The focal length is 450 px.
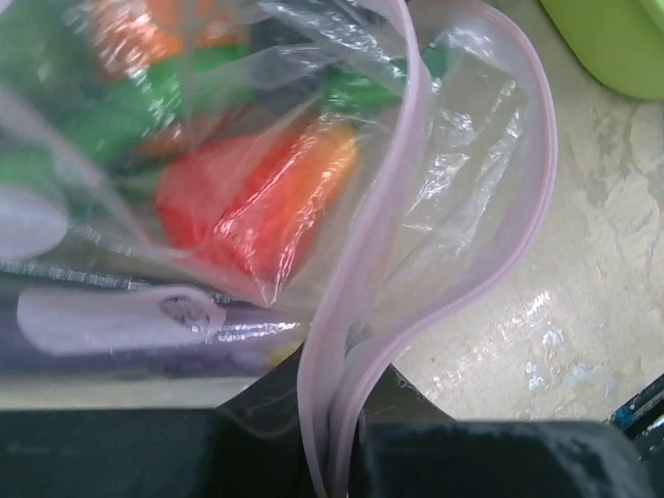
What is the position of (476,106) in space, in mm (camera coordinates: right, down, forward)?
(77, -75, 231)

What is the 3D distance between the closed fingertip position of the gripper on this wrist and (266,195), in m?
0.07

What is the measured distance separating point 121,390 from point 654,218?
29.6cm

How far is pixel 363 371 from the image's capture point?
0.308 feet

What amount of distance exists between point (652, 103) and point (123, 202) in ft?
0.96

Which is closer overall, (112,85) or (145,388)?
(112,85)

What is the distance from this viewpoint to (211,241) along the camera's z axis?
0.19 m

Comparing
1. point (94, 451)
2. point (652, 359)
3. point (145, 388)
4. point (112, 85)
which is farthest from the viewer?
point (652, 359)

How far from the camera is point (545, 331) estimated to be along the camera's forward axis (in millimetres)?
231

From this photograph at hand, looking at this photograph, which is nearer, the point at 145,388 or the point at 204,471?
the point at 204,471

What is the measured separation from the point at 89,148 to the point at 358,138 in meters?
0.11

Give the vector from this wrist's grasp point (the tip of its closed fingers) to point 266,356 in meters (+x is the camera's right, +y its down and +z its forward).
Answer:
(-0.034, 0.022, 0.050)

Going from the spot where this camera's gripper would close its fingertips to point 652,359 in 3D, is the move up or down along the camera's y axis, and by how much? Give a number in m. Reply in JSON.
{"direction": "down", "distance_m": 0.037}

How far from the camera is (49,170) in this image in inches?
7.46

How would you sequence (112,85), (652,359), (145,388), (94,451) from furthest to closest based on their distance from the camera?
(652,359) > (145,388) > (112,85) > (94,451)

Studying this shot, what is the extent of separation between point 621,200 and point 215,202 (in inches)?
8.72

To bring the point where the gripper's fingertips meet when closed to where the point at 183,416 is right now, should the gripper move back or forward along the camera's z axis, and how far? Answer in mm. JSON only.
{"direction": "back", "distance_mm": 114}

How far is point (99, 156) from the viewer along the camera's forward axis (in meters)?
0.19

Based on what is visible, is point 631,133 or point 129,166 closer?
point 129,166

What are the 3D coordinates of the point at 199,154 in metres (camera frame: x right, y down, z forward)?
(-0.056, -0.040, 0.196)

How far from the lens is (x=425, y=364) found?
0.738 ft

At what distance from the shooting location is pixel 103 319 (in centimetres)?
19.4

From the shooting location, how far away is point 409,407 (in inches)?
2.99

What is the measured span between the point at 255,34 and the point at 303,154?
5.4 centimetres

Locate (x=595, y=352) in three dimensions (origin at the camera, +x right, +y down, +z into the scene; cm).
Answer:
(14.4, 5.6, 23.2)

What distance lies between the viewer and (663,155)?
249mm

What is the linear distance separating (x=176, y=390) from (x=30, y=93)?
0.14m
